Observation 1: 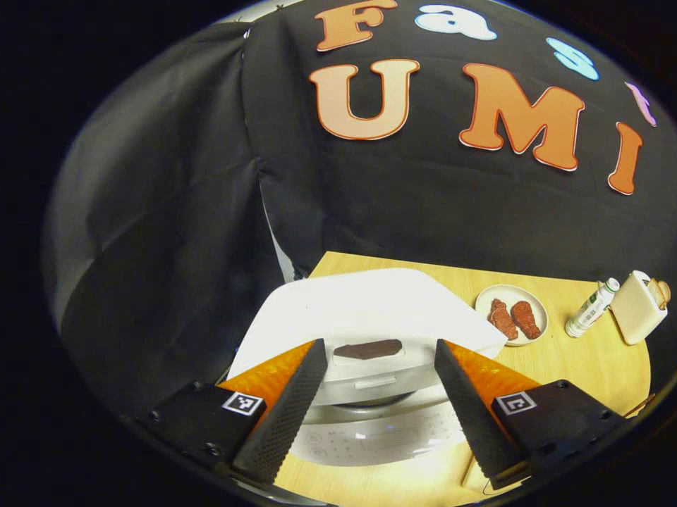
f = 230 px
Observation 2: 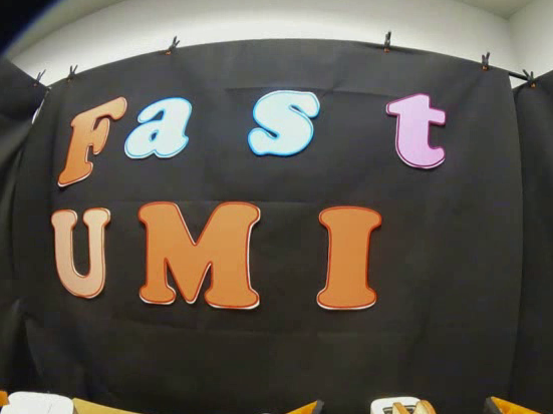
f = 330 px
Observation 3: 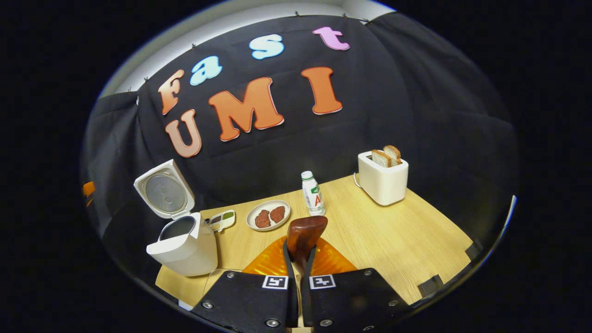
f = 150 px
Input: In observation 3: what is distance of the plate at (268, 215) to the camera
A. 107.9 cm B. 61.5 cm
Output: B
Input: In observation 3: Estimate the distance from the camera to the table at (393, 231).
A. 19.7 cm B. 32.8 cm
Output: B
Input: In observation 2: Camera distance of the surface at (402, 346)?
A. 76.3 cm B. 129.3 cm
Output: A
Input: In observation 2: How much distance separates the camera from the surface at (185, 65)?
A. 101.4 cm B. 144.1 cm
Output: A
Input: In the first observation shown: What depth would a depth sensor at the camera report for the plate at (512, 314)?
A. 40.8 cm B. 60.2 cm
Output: A
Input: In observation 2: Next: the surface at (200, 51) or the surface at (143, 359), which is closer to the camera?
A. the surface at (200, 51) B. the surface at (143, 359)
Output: B
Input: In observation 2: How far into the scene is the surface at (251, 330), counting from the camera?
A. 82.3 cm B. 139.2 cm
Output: A
